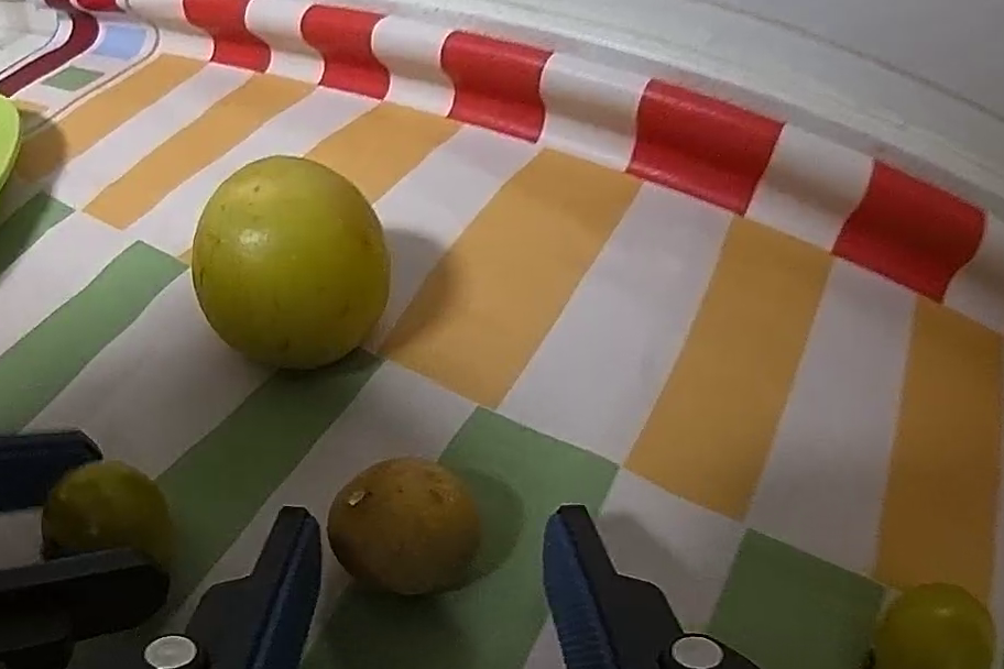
In top-left-origin pixel coordinates, is the y of the brown speckled fruit at (406, 529) minus the y of the large green fruit at (290, 266) negative or positive? Positive
Zoomed in at the bottom of this image and scrolling up, which of the brown speckled fruit at (406, 529) or the large green fruit at (290, 266) comes into view first? The brown speckled fruit
